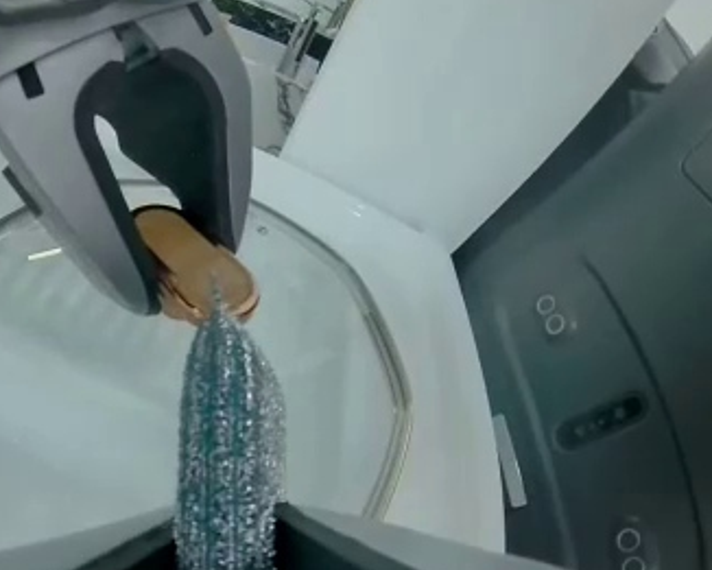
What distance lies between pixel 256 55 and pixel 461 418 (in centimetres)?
91.4

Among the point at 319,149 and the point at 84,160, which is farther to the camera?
the point at 319,149

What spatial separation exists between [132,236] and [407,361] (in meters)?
0.209

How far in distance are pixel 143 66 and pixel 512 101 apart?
0.339 meters

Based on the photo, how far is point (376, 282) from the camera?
0.973 ft

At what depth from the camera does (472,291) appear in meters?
0.459

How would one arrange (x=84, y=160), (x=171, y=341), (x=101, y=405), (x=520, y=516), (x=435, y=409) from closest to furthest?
(x=84, y=160) → (x=101, y=405) → (x=171, y=341) → (x=435, y=409) → (x=520, y=516)

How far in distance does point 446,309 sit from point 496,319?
0.439ft

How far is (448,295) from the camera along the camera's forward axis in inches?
12.97

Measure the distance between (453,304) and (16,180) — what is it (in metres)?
0.324

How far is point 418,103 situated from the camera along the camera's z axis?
12.85 inches

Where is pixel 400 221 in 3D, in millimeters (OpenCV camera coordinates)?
(54, -75, 410)

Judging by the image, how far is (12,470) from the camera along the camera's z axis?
0.076 meters

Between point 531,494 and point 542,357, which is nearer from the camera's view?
point 531,494

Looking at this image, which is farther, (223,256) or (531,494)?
(531,494)

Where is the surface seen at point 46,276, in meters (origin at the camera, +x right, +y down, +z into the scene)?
(-0.186, -0.014, 0.145)

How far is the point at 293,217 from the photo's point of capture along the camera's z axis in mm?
294

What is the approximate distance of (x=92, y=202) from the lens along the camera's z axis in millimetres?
83

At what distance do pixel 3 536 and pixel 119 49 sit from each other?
19.7 cm

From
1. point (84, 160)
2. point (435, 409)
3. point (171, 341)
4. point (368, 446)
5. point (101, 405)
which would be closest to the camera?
point (84, 160)

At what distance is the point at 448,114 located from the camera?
334mm

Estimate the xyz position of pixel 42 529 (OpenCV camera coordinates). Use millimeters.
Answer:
(-123, 101, 70)

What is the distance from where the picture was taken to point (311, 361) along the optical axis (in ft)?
0.705
